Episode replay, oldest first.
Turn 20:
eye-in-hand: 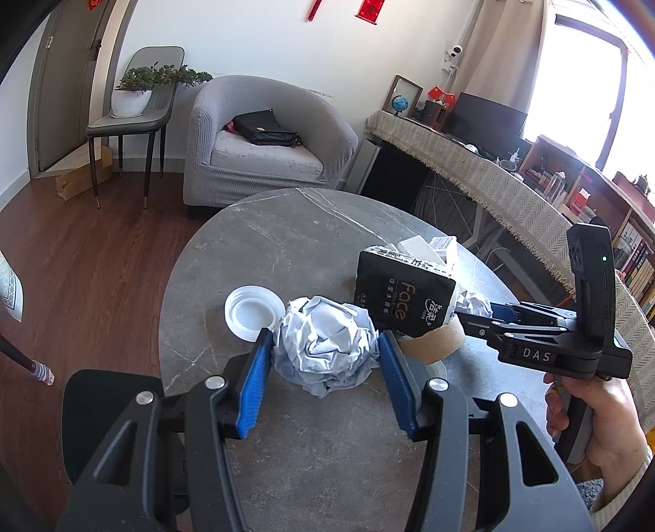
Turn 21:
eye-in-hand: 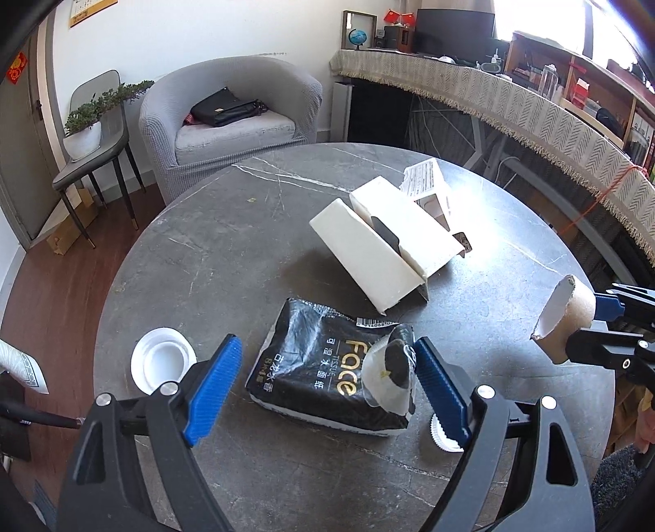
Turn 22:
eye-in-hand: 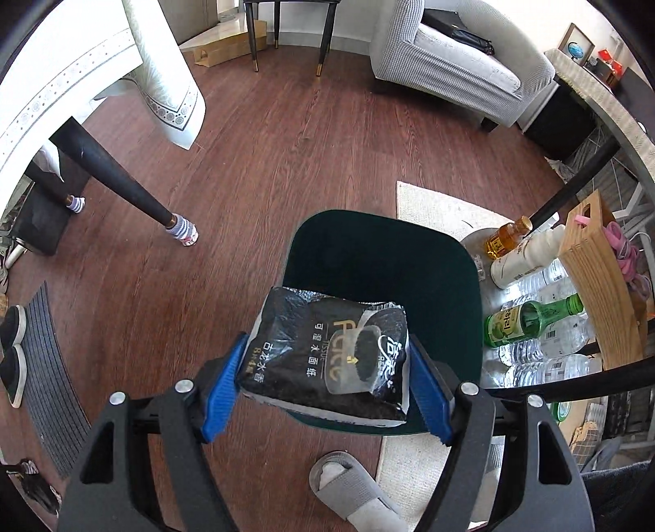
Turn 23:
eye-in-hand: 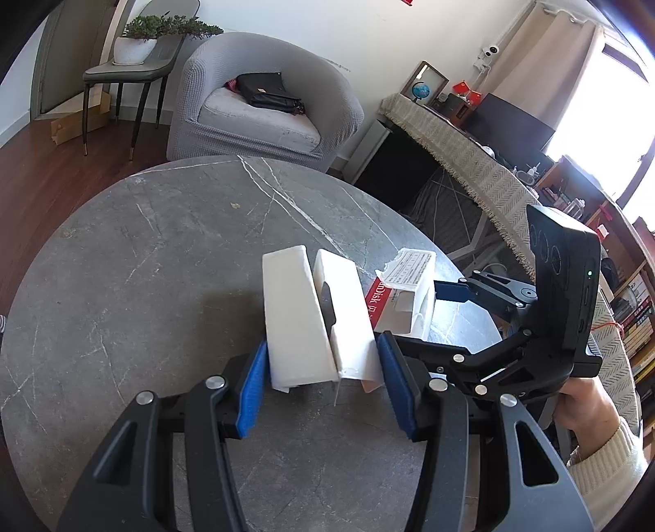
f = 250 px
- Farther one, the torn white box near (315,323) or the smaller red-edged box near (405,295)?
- The smaller red-edged box
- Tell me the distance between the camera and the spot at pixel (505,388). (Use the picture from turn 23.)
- 0.098m
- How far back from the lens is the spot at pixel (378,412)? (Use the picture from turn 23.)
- 0.140m
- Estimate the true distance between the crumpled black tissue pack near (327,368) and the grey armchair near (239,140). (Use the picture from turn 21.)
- 0.932m
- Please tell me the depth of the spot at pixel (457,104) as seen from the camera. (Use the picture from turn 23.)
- 1.186m
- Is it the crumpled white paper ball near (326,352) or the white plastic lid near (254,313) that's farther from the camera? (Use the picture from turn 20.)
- The white plastic lid
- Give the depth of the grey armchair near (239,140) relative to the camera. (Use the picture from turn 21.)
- 0.802m
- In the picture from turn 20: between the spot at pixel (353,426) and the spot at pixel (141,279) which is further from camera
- The spot at pixel (141,279)
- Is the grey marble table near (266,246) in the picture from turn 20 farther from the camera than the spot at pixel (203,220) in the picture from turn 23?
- Yes
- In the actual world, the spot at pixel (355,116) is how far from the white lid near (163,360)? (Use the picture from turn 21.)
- 1.526m
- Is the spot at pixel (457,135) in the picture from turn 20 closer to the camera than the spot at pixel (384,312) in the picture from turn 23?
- No
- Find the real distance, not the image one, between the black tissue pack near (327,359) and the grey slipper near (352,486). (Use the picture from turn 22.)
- 0.433m
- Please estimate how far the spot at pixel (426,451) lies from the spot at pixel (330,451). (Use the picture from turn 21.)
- 0.048m
